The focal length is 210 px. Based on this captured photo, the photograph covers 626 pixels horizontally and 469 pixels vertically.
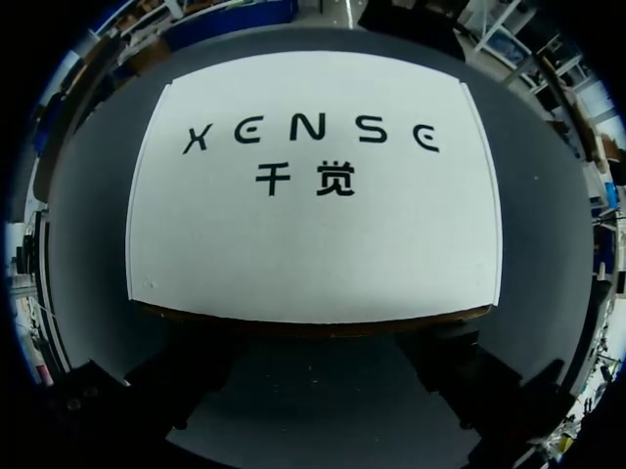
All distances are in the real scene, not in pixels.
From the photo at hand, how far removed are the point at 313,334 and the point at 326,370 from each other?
0.058m

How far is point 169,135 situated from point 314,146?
84mm

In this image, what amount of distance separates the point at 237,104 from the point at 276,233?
2.71 inches

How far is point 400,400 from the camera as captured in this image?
11.6 centimetres

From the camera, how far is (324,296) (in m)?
0.077

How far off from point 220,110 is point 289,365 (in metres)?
0.154

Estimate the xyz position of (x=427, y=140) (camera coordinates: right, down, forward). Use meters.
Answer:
(0.049, -0.047, 0.078)

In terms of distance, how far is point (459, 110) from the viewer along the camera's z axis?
0.078 m

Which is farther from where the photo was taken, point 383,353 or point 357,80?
point 383,353

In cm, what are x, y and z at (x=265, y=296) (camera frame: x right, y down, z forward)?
(-2.2, 2.2, 7.7)

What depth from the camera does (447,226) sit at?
0.253ft

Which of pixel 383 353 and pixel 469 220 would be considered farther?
pixel 383 353

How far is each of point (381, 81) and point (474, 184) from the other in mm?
69

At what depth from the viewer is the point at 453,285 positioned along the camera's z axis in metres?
0.076

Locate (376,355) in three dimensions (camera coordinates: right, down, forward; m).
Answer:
(0.035, 0.074, 0.117)

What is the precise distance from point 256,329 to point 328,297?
0.114 feet

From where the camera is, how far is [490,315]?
12.1cm

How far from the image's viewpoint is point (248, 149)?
0.078 m

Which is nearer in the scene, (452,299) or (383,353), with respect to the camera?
(452,299)

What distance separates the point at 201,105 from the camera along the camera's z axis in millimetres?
79

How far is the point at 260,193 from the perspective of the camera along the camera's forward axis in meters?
0.078
